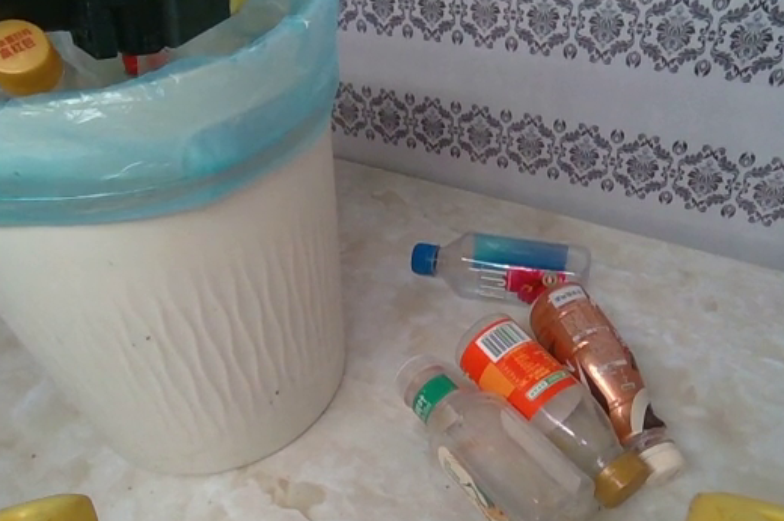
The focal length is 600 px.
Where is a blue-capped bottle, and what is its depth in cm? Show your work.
Position in the image: (483, 264)
Opposite edges: (411, 257), (585, 279)
Size in pixels = sqrt((585 - 411)^2 + (279 - 257)^2) = 175 px
Physical size: about 16.1 cm
Depth = focal length * physical size / size in pixels = 600 * 16.1 / 175 = 55.2 cm
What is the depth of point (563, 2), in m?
0.548
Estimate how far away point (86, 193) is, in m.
0.259
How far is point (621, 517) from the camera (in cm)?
40.0
